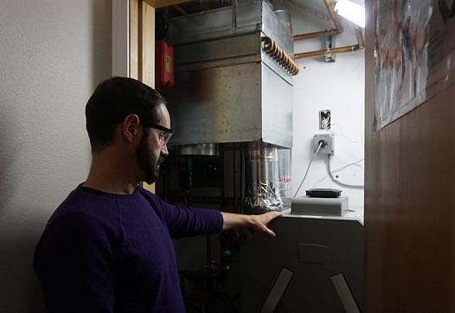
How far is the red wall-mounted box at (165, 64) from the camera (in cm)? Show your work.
Endpoints: (163, 41), (163, 87)
Actual span ~ 23.0 cm
Span in the image = 87 - 41 = 46 px
Focal length ~ 350 px
Depth = focal length * actual span / span in the image = 350 * 23.0 / 46 = 175.0 cm
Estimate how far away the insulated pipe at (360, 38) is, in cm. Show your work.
Endpoints: (359, 26), (361, 48)
Actual span ~ 13.9 cm
Span in the image = sqrt((361 - 359)**2 + (48 - 26)**2) = 22 px
Depth = focal length * actual span / span in the image = 350 * 13.9 / 22 = 221.1 cm
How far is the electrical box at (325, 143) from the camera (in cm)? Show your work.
Endpoints: (312, 144), (334, 144)
Actual span ~ 15.3 cm
Span in the image = 334 - 312 = 22 px
Depth = focal length * actual span / span in the image = 350 * 15.3 / 22 = 243.4 cm
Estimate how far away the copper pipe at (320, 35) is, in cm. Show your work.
Endpoints: (293, 38), (342, 31)
Actual span ~ 34.5 cm
Span in the image = sqrt((342 - 293)**2 + (38 - 31)**2) = 49 px
Depth = focal length * actual span / span in the image = 350 * 34.5 / 49 = 246.4 cm
